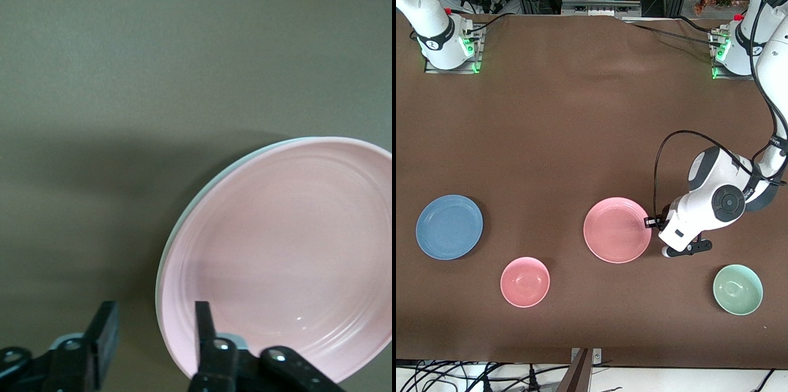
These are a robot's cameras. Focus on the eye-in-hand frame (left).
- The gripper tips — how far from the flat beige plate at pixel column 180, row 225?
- About 0.058 m.
